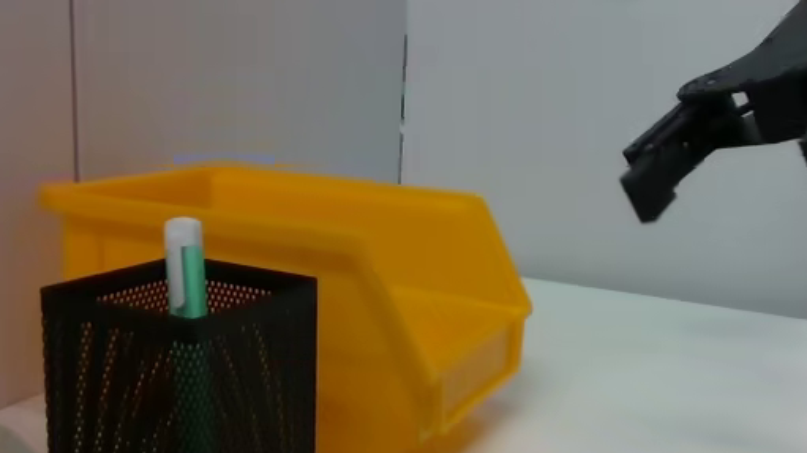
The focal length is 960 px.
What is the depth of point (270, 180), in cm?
58.2
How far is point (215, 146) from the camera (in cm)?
65.4
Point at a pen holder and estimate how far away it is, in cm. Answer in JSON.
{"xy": [183, 417], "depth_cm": 32.7}
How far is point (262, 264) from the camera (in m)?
0.443
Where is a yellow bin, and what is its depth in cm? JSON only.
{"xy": [425, 310], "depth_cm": 55.0}
